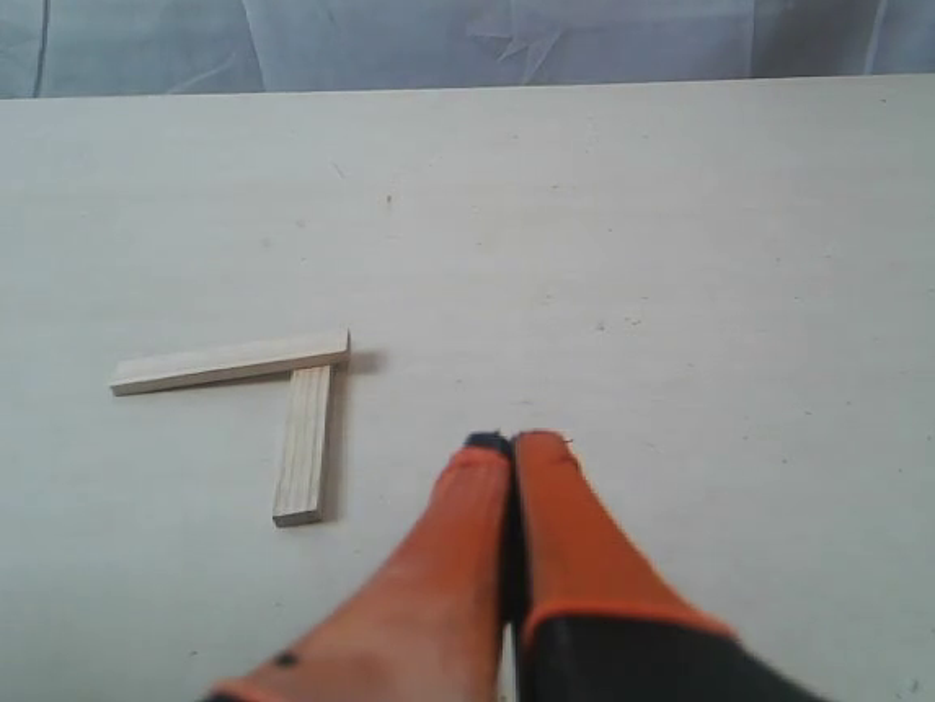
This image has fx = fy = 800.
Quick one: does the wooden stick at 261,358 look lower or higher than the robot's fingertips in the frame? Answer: higher
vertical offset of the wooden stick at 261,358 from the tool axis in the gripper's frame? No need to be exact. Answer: down by 4in
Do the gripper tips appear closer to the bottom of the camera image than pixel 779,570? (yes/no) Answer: no
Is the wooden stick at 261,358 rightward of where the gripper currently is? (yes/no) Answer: no
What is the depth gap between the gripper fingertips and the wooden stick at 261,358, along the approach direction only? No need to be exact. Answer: 10in
